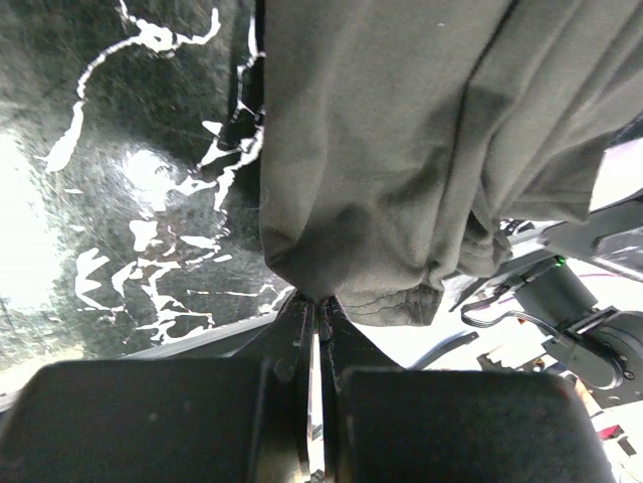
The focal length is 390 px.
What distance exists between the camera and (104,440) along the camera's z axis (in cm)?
3.0

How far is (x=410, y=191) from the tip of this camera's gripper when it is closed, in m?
0.053

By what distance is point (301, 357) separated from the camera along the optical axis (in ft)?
0.271

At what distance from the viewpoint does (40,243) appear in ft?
0.337

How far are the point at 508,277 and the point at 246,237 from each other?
1.063 feet

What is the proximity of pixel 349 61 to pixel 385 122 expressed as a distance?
2.8cm

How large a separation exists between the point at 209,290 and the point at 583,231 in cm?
25.8

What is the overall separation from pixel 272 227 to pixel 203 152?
0.120 feet

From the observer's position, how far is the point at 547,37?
0.108 meters

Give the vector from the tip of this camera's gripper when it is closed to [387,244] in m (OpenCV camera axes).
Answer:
(0.028, -0.020, 0.011)

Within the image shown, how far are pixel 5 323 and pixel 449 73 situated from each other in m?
0.158

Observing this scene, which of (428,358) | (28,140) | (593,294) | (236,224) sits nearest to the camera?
(28,140)

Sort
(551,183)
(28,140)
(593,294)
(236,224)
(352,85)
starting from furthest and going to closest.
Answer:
(593,294) > (551,183) > (236,224) > (352,85) > (28,140)

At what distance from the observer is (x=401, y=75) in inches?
4.32

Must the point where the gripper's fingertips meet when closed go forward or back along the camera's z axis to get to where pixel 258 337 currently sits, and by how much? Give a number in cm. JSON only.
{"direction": "back", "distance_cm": 5.5}

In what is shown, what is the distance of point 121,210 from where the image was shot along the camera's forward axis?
0.348 ft

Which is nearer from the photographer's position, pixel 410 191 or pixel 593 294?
pixel 410 191

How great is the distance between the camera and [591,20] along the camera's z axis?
112 mm

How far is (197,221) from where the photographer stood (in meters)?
0.124

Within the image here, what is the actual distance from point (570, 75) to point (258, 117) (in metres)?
0.101

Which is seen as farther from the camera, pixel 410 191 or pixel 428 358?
pixel 428 358

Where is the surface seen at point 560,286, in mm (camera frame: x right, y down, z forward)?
(233, 40, 382)

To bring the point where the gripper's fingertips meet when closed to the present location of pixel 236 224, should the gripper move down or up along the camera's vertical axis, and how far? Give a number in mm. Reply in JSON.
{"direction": "up", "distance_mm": 26}

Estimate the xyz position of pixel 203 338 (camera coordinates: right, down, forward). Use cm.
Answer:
(-6.2, 4.8, 20.2)

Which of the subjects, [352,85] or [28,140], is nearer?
[28,140]

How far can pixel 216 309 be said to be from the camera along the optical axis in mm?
181

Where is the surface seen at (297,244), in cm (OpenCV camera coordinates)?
(-0.9, 0.0, 14.2)
